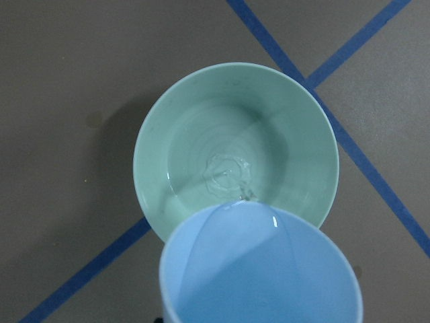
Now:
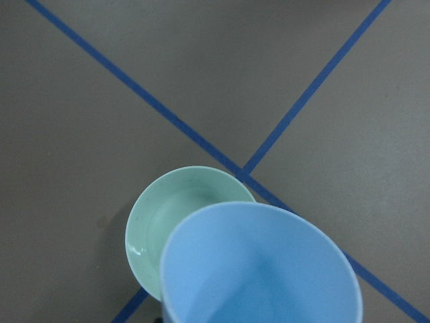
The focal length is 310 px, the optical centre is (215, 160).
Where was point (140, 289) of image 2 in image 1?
[142, 218]
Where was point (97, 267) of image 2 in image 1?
[86, 181]
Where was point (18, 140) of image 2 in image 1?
out of view
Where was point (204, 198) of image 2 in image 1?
[247, 113]
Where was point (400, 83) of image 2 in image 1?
out of view
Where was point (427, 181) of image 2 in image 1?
out of view
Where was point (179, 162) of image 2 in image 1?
[218, 50]
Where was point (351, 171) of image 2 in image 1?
out of view
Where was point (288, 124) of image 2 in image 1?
[385, 23]
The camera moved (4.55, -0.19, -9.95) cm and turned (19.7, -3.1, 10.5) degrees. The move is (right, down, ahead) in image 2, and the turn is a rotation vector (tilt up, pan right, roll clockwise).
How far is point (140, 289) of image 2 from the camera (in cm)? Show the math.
Match in image 1: (142, 218)
Lens distortion: small
Corrected for the turn = (142, 218) rotated by (-19.7, 3.1, -10.5) degrees = (174, 352)
Shift in y = 352 - 289 = 63 px
Pixels from centre = 352 - 160 = 192 px
Depth = (focal length × move down - pixels from centre × move ahead) / shift = (310 × (-0.19) - 192 × (-9.95)) / 63 = (-58.9 - (-1910.4)) / 63 = 1851.5 / 63 = 29.4 cm
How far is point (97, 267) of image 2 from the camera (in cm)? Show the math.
Match in image 1: (86, 181)
Lens distortion: small
Corrected for the turn = (86, 181) rotated by (-19.7, 3.1, -10.5) degrees = (110, 318)
Shift in y = 318 - 267 = 51 px
Pixels from centre = 318 - 160 = 158 px
Depth = (focal length × move down - pixels from centre × move ahead) / shift = (310 × (-0.19) - 158 × (-9.95)) / 51 = (-58.9 - (-1572.1)) / 51 = 1513.2 / 51 = 29.7 cm
